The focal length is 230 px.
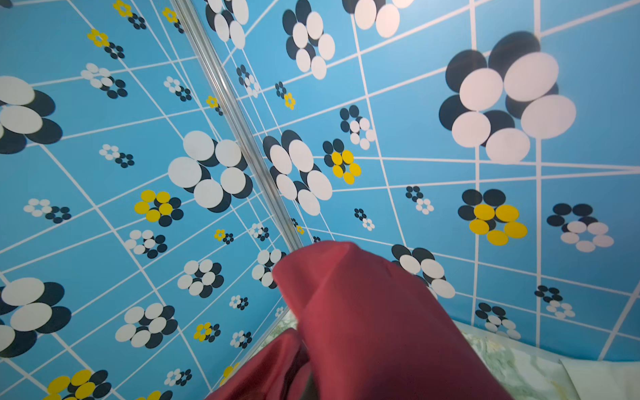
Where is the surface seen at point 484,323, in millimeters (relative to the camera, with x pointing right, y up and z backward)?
(386, -272, -509)

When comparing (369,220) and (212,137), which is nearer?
(369,220)

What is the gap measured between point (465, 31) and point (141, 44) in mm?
693

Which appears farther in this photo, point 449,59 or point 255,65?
point 255,65

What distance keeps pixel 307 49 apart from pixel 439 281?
585 mm

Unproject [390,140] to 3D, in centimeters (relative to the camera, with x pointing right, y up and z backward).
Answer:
(14.5, 11.4, -44.8)

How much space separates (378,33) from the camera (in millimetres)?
371

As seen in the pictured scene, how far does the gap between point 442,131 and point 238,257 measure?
26.19 inches

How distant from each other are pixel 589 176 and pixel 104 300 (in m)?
0.915

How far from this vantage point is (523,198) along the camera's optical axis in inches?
13.63

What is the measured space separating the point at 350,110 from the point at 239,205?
46.7 cm

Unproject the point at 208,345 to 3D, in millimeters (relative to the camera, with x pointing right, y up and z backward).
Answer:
(-319, -396, -697)

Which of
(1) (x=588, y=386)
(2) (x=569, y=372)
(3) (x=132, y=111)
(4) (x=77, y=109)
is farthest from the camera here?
(3) (x=132, y=111)

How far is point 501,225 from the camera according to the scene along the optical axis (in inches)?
15.25

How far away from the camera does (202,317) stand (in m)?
0.683

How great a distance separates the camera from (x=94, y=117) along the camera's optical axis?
0.521m

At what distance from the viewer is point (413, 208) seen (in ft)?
1.606

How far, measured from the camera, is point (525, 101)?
29.0 centimetres

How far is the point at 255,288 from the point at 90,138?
1.837 ft

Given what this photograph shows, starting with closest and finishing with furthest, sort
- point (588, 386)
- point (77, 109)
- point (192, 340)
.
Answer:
point (588, 386) < point (77, 109) < point (192, 340)

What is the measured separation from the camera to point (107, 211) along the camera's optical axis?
1.780 feet

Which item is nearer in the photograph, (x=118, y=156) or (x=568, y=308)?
(x=568, y=308)

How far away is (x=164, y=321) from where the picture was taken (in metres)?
0.620
